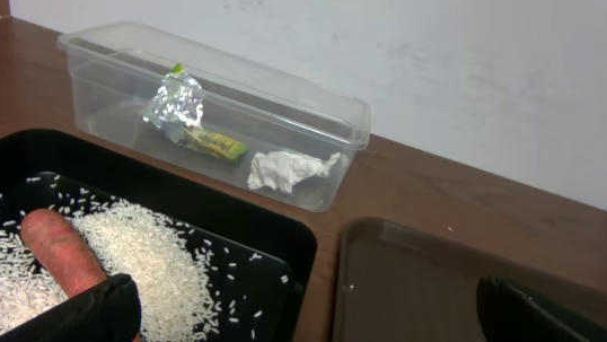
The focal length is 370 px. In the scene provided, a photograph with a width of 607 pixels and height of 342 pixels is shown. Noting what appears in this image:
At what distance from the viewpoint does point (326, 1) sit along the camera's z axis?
0.541 metres

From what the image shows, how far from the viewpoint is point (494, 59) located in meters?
0.544

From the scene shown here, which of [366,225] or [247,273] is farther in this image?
[366,225]

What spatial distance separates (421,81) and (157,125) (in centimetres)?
40.2

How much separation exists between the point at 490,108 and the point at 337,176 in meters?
0.351

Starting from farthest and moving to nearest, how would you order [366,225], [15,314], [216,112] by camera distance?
[366,225], [216,112], [15,314]

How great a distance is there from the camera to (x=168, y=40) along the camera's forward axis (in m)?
0.463

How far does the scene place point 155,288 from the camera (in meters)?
0.270

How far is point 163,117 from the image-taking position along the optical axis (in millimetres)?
375

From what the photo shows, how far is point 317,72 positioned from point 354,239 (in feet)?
1.028

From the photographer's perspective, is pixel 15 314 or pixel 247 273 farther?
pixel 247 273

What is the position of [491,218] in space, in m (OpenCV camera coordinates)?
(0.259, 0.065, 0.502)

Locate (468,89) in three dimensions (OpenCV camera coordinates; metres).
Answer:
(0.261, -0.128, 0.571)

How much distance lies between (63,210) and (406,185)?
40.1 centimetres

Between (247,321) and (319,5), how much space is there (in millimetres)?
456

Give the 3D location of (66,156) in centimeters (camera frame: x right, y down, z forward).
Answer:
(-21.4, -1.3, 33.1)

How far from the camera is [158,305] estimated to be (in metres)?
0.260

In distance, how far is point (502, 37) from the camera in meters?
0.529

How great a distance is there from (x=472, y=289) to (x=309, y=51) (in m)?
0.407

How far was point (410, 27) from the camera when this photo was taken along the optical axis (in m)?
0.541

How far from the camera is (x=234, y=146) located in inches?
14.78

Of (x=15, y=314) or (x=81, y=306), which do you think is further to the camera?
(x=15, y=314)

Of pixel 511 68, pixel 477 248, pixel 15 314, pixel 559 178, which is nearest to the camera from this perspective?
pixel 15 314
